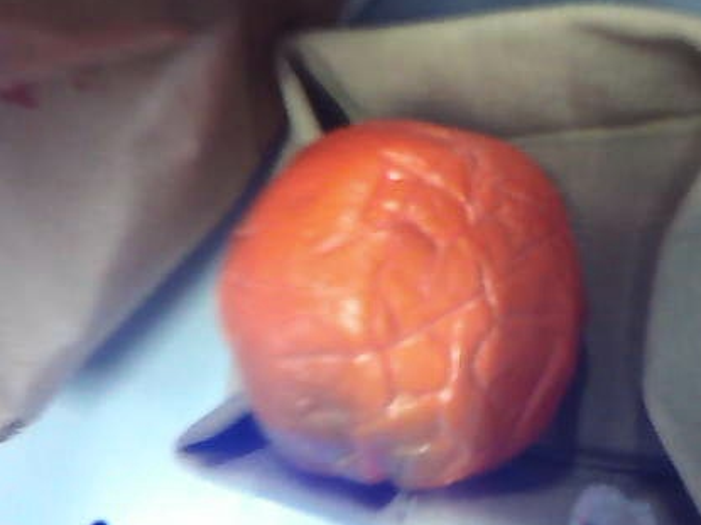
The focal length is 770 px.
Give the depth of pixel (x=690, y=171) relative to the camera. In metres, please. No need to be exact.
0.17

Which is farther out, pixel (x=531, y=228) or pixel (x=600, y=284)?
pixel (x=600, y=284)

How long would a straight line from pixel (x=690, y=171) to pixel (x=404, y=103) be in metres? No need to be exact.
0.07

